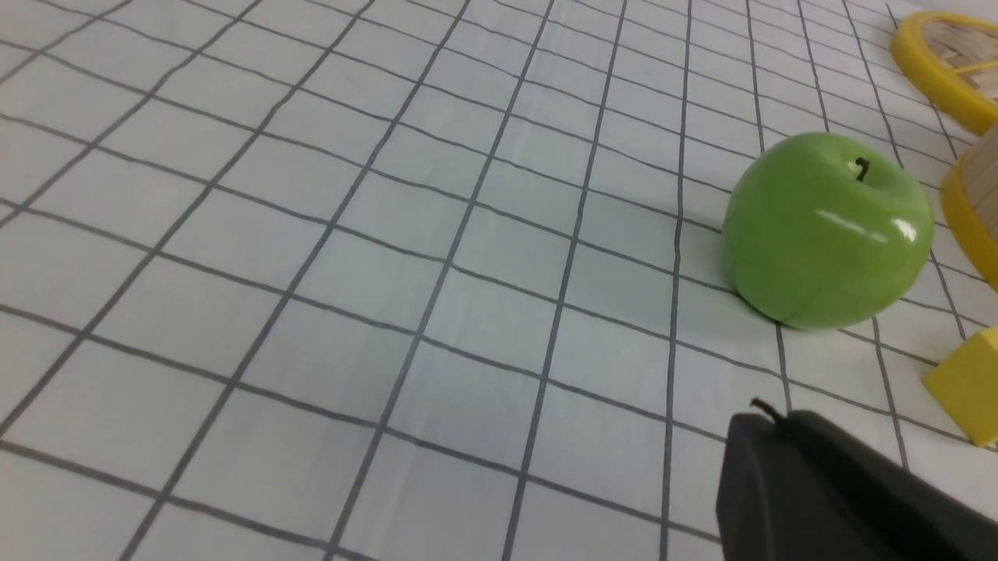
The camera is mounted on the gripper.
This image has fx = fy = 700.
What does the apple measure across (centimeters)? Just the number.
7.5

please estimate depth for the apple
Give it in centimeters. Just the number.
26.1

